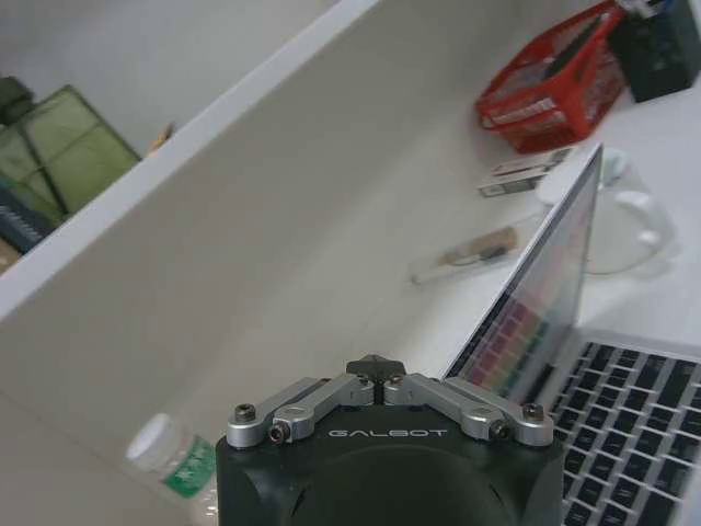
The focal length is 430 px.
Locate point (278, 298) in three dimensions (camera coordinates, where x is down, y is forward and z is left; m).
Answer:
(0.038, 0.533, 0.090)

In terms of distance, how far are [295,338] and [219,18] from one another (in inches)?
15.39

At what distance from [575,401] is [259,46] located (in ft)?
1.693

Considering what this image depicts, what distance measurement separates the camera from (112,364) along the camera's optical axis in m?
0.446

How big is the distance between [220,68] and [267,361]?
1.165 ft

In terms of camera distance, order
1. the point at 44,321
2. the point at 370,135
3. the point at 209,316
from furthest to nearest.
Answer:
the point at 370,135 → the point at 209,316 → the point at 44,321

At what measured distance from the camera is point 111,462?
44.3 centimetres

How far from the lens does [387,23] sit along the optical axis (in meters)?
0.585

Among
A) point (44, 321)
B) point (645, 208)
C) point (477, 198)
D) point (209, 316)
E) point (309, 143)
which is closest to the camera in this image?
point (645, 208)

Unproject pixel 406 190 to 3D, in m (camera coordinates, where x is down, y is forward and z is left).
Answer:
(-0.113, 0.624, -0.080)

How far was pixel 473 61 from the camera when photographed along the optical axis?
2.267ft

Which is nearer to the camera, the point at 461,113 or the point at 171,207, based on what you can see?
the point at 171,207

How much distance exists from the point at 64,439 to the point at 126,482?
7.7 cm

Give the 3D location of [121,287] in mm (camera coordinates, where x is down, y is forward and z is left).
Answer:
(21, 448, 242)

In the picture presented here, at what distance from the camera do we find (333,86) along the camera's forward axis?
550 mm

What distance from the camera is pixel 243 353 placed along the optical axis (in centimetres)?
51.1

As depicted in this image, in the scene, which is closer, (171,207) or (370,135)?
(171,207)

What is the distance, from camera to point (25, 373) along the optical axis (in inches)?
16.14

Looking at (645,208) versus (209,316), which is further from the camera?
(209,316)

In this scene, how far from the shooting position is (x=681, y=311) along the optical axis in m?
0.373

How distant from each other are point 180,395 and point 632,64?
2.435ft

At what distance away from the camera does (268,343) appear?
0.525 m

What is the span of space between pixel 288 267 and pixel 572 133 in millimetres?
451
